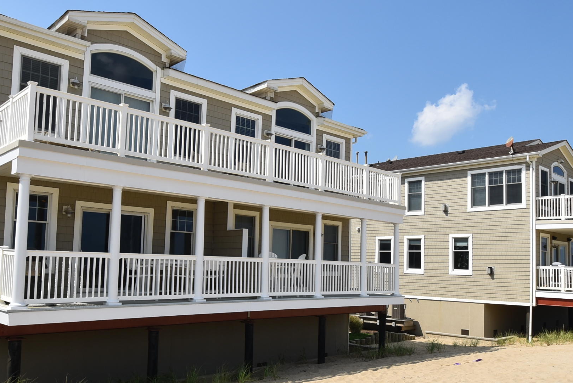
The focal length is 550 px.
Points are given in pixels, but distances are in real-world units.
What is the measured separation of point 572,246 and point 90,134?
23.2m

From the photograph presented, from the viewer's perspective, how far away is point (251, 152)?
13005mm

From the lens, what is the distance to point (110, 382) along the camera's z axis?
36.0ft

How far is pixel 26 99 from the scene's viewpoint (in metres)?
9.71

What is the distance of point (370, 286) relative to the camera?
15.2 m

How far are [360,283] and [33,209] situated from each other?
8.20 meters

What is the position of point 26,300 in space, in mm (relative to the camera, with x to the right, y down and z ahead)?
(-4287, 1812, 9198)

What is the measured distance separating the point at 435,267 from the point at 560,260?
19.8 ft

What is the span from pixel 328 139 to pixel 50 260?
10.9 meters

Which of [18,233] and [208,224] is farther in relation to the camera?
[208,224]

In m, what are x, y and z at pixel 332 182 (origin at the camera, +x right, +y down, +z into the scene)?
(1.24, -0.23, 14.83)

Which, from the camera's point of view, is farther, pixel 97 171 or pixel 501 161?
pixel 501 161

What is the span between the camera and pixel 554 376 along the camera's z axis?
1054cm

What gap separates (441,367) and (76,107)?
945 centimetres

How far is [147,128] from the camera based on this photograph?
1134 centimetres

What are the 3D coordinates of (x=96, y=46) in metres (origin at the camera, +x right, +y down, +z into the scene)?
(-4.18, -3.18, 12.57)

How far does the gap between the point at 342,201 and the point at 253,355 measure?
4.65m

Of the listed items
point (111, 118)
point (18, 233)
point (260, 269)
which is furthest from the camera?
point (260, 269)

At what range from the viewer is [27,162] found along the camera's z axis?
9431 mm

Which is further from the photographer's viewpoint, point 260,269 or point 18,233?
point 260,269

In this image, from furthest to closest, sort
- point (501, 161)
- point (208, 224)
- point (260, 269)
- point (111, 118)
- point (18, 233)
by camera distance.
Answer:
point (501, 161)
point (208, 224)
point (260, 269)
point (111, 118)
point (18, 233)

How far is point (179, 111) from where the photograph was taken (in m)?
14.5

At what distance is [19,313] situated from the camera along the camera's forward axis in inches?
353
